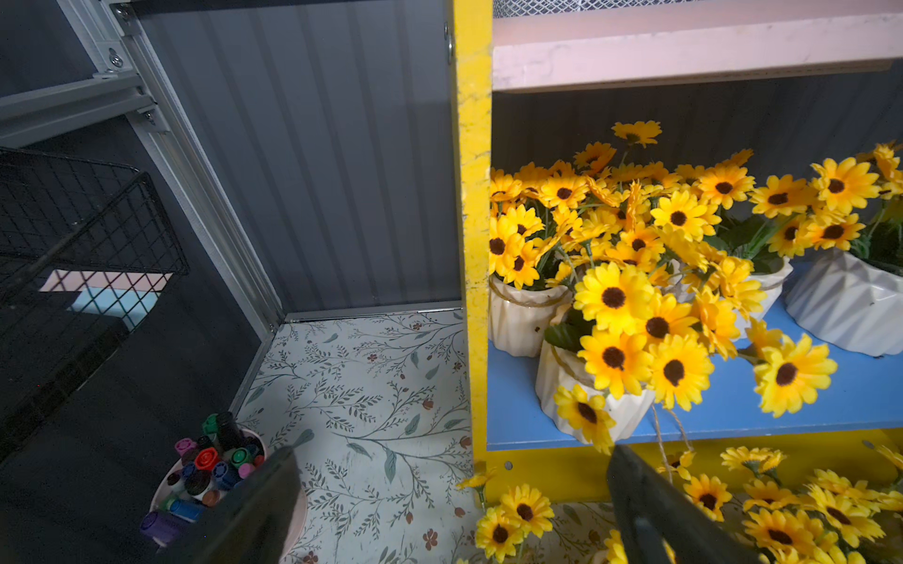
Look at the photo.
(1) hand lined up w/ the shelves at x=471, y=244 to within 20 mm?
Solution: No
(2) gripper pushed 100 mm where it points... still short of the shelves at x=471, y=244?
Solution: No
